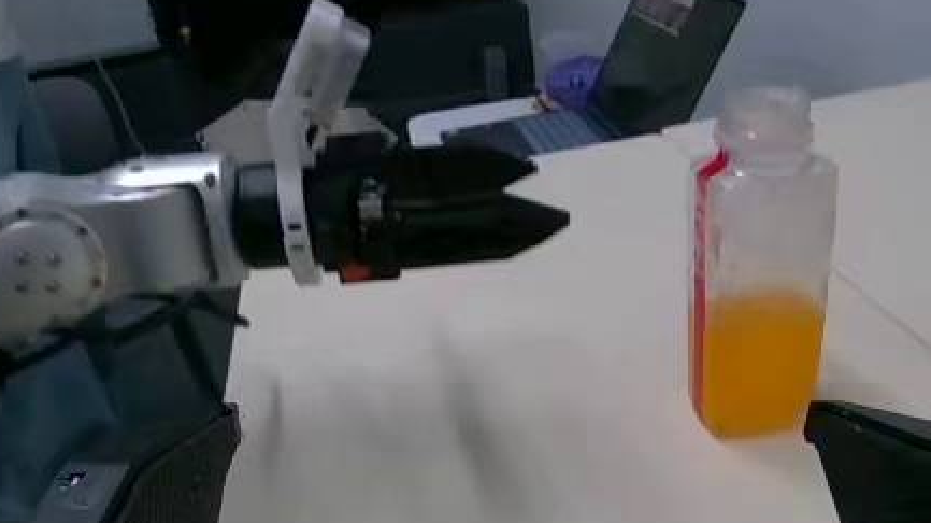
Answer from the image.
**Question:** If objects were handed over in order from the top of the image to the bottom, which of the bottle at (762, 199) or the laptop would be handed over first?
**Answer:** the laptop

**Question:** To set a sponge in the opposite half of the image from the laptop, should the robot put it in the left or right half?
**Answer:** left

**Question:** For a time-of-flight sensor at the lens, would the bottle at (762, 199) or the laptop return its echo earlier? Answer the laptop or the bottle at (762, 199).
**Answer:** the bottle

**Question:** If someone said the bottle at (762, 199) is farther from the camera than the laptop, would they be right or wrong?
**Answer:** wrong

**Question:** In OpenGL-style texture coordinates with v = 0 at the bottom of the image, which has the greater v, the laptop or the bottle at (762, 199)?
**Answer:** the laptop

